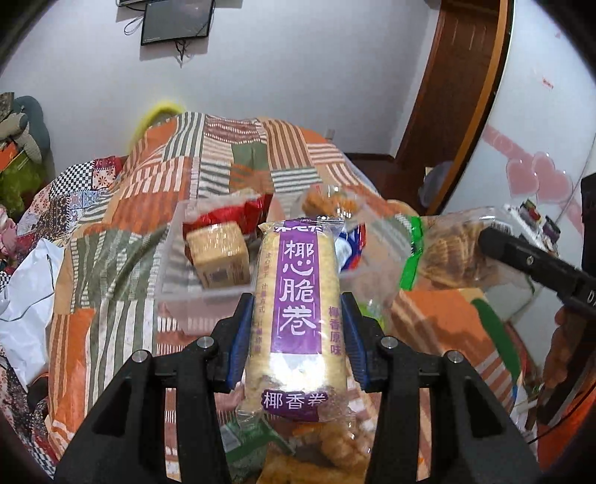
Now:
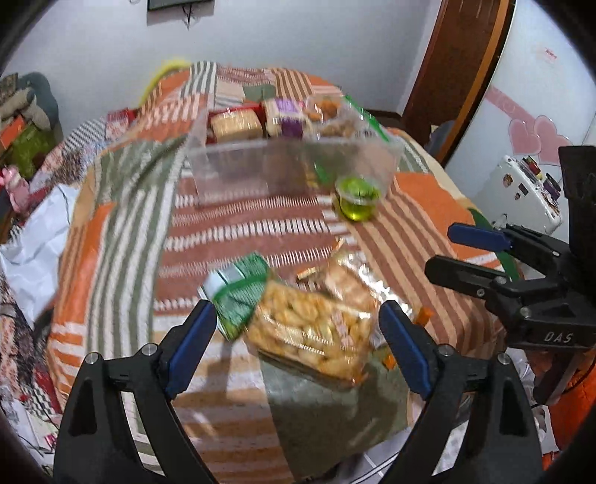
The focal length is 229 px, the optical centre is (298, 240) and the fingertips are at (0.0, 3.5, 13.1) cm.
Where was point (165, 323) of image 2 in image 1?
[169, 466]
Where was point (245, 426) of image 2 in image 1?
out of view
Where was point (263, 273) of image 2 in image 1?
[263, 435]
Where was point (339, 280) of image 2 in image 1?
[337, 446]
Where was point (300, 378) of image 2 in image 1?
out of view
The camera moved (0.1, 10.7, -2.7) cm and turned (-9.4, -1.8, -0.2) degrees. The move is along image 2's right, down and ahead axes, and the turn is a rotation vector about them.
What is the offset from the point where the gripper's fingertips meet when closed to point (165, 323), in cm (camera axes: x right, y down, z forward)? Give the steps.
Match in image 1: (169, 466)
Lens distortion: too large to triangulate
Depth ≈ 15.4 cm
Right of the camera ≈ -10.8 cm
Down from the camera ≈ 6.7 cm
Offset = (right, down, depth) − fingertips = (-10.8, 6.7, 15.4) − (0.0, 3.5, 13.1) = (-10.8, 3.2, 2.3) cm
If I closed now, would that point be between the fingertips? no
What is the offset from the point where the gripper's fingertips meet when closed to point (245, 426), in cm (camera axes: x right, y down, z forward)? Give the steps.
Match in image 1: out of view, so can't triangulate
Depth ≈ 11.3 cm
Right of the camera ≈ -3.6 cm
Down from the camera ≈ 12.6 cm
Offset = (right, down, depth) − fingertips = (-3.6, 12.6, 11.3) − (0.0, 3.5, 13.1) = (-3.6, 9.1, -1.8) cm
If I closed now, would that point be between the fingertips? no
